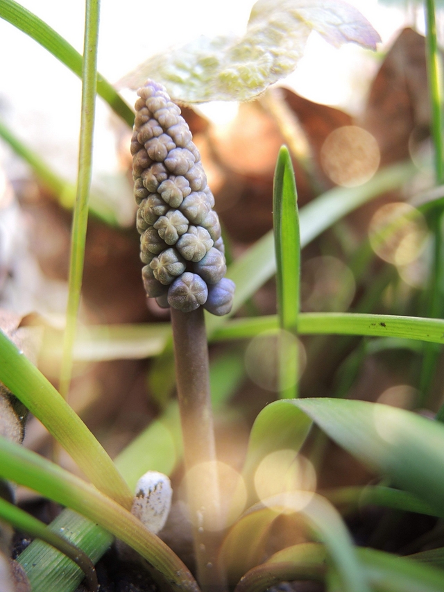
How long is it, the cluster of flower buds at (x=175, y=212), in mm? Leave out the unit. 28
